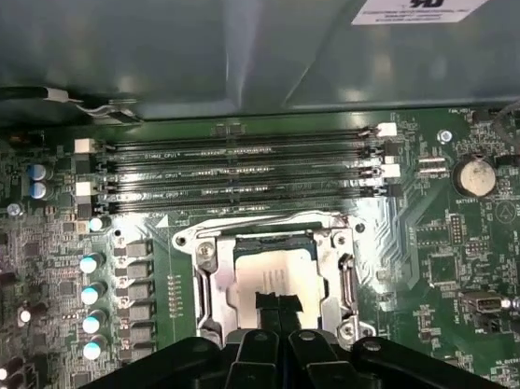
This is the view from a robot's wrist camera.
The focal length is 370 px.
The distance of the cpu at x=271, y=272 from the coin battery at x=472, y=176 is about 12.1 cm.
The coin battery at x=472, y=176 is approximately 2.3 cm in width.
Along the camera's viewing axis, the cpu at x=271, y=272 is 18.7 cm out.
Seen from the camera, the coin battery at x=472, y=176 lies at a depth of 20.0 cm.
